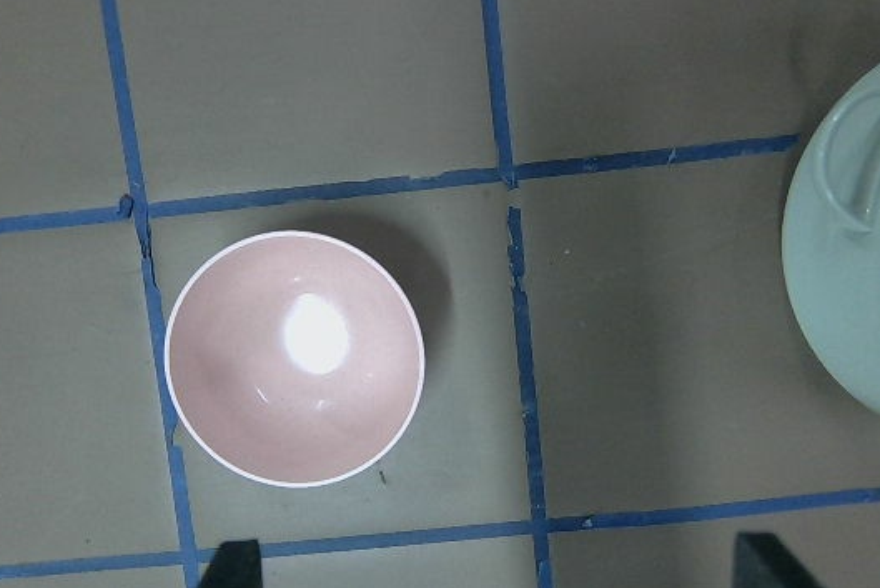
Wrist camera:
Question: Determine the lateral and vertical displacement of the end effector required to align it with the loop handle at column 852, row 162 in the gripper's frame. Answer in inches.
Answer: Right: 8.2 in; up: 3.7 in.

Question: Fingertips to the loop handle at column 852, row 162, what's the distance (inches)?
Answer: Around 13.4 in.

